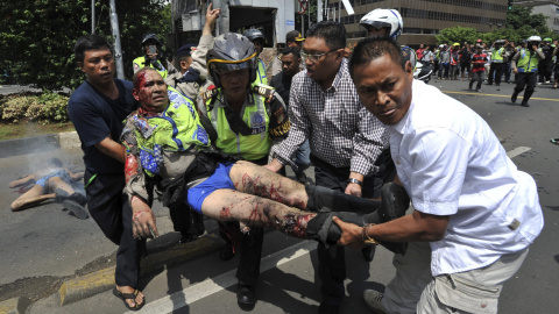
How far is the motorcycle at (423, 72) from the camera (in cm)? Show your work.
Edges: (429, 63), (423, 81)
True span ≈ 22.0 cm
Span in pixels = √((429 - 423)² + (81 - 63)²) = 19 px
Focal length ≈ 360 px
Distance from the camera = focal length × true span / span in pixels = 360 × 22.0 / 19 = 416.8 cm
